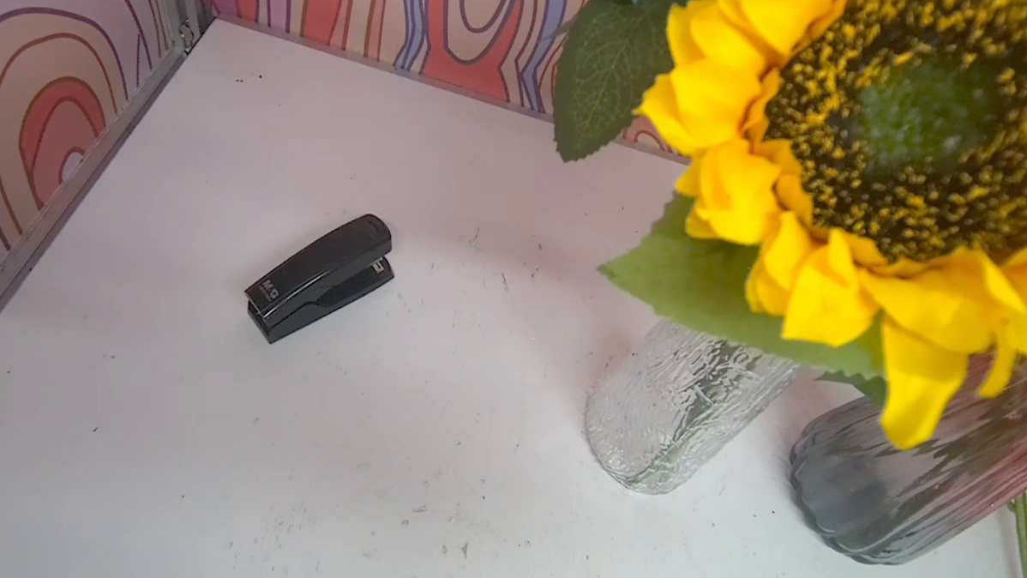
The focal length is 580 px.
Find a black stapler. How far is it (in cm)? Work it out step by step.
Position in the image: (339, 268)
Endpoints: (250, 315), (390, 240)
Size in pixels = sqrt((390 - 250)^2 + (315 - 240)^2) = 159 px
True size ≈ 10.1 cm
Distance from the camera = focal length * true size / size in pixels = 580 * 10.1 / 159 = 36.8 cm
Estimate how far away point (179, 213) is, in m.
0.421
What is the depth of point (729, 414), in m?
0.315
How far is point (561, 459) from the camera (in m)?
0.394
